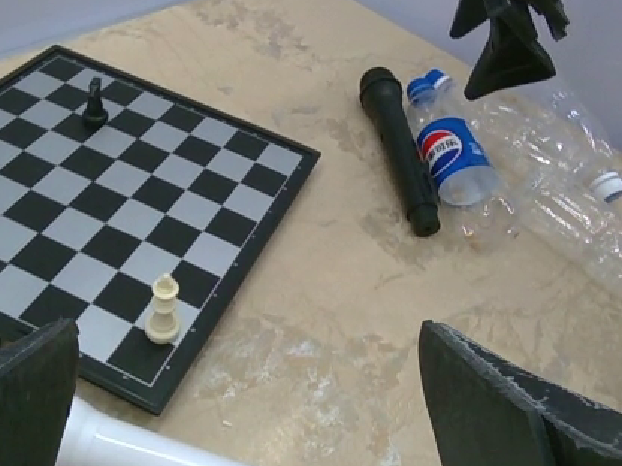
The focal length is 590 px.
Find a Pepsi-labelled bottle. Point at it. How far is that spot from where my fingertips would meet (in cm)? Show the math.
Where the fingertips would meet: at (246, 335), depth ≈ 14.8 cm
Pepsi-labelled bottle: at (470, 185), depth ≈ 56.4 cm
Forward = object depth - fingertip depth = 56.4 - 14.8 = 41.6 cm
Right of the fingertips ≈ 19.4 cm
Down from the fingertips ≈ -7.6 cm
Distance = √(forward² + right² + down²) = √(41.6² + 19.4² + (-7.6)²) = 46.5 cm
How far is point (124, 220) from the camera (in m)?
0.478
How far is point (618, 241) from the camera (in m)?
0.545
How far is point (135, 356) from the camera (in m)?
0.399
